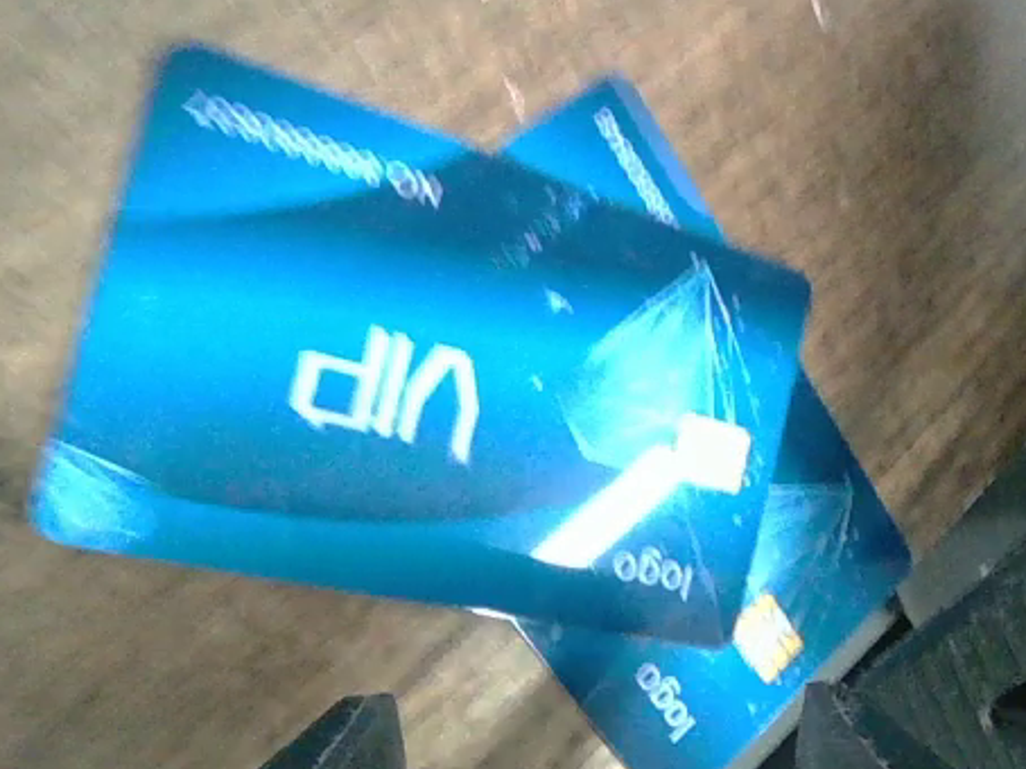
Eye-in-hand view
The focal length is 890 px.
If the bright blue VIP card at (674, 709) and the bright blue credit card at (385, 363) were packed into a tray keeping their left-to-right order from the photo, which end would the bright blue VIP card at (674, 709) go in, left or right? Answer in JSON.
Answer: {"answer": "right"}
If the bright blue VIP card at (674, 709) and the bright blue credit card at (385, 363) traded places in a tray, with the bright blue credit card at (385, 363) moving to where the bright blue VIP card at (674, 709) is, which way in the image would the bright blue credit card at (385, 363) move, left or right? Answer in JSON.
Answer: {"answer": "right"}
